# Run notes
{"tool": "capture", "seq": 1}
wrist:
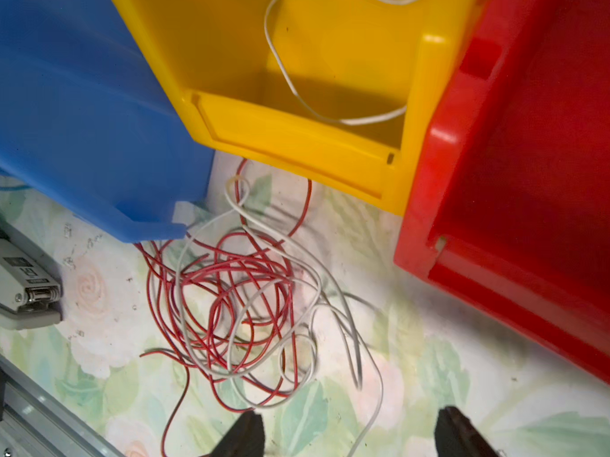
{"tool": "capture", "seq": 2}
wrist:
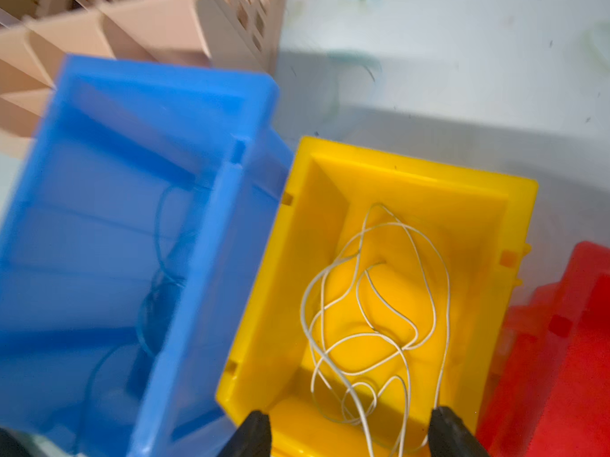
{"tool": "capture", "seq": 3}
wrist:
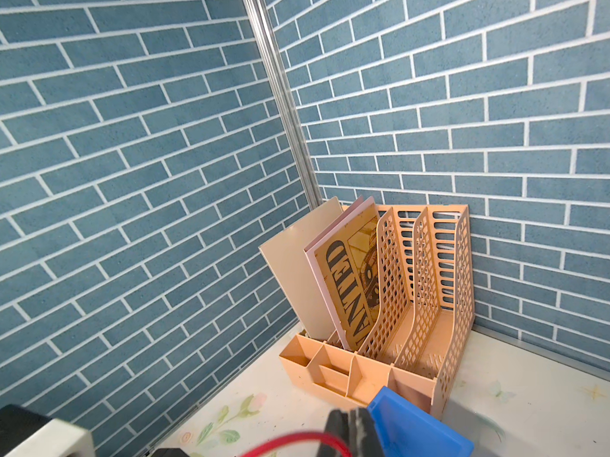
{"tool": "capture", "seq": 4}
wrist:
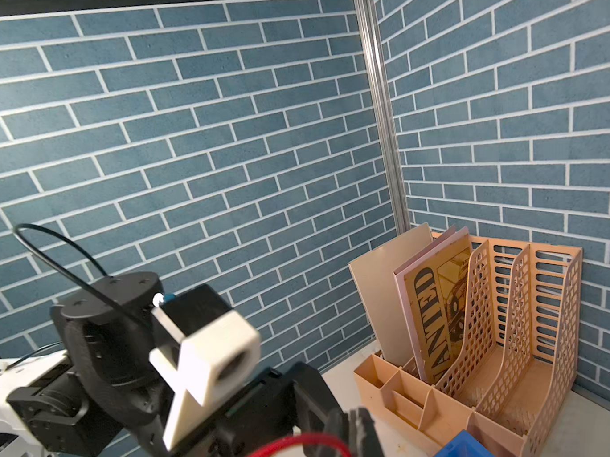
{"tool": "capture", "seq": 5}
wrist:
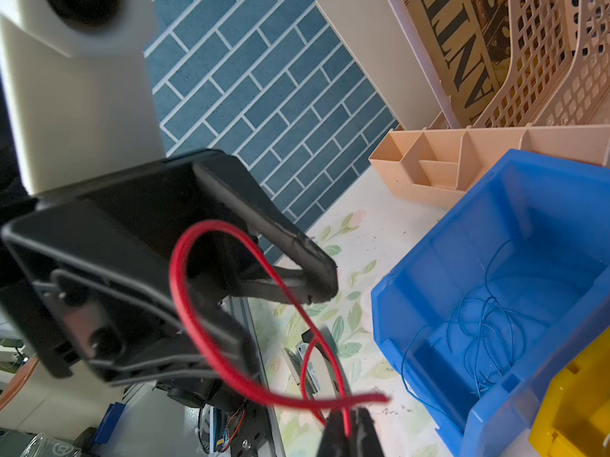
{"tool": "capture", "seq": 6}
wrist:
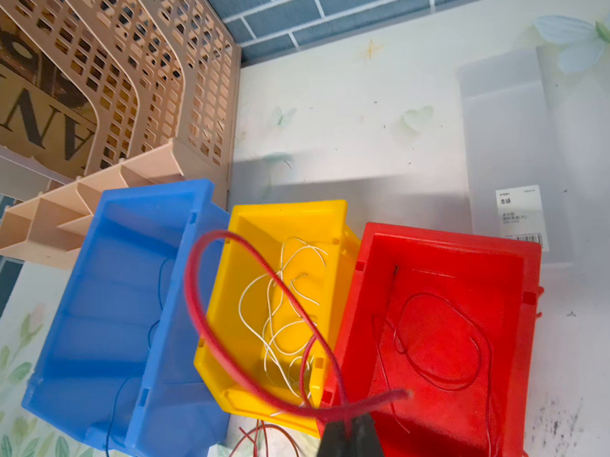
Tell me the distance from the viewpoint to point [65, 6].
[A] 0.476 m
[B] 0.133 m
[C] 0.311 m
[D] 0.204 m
A
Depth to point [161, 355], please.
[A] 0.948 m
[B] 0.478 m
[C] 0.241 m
C
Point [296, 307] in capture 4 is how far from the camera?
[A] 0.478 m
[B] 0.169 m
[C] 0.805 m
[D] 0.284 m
C
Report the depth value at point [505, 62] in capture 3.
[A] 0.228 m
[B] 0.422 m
B
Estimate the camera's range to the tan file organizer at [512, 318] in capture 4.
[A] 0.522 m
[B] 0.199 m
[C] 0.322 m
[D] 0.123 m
A
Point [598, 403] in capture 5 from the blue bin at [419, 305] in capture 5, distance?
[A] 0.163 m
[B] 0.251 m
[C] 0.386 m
A
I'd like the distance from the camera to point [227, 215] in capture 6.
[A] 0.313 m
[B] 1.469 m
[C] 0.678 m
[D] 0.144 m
A
